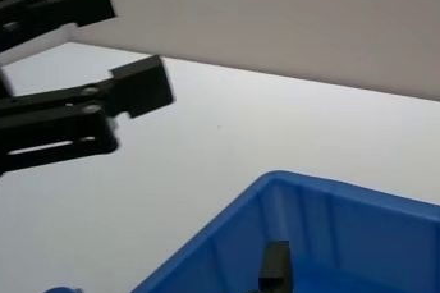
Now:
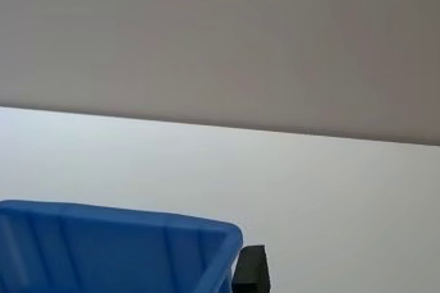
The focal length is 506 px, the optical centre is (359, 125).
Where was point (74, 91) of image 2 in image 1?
[315, 60]
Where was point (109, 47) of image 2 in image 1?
[352, 17]
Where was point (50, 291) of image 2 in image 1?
[310, 265]
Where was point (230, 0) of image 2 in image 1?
out of view
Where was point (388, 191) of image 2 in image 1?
out of view
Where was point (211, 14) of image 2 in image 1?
out of view
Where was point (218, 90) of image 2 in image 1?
out of view
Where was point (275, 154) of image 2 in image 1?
out of view
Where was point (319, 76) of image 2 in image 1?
out of view
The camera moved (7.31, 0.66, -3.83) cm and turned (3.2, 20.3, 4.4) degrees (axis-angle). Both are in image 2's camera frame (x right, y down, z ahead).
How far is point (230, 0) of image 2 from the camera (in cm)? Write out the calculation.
Match in image 1: out of view, so can't triangulate
Depth ≈ 53.6 cm
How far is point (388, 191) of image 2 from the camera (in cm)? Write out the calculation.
Match in image 1: out of view, so can't triangulate
Depth ≈ 48.9 cm
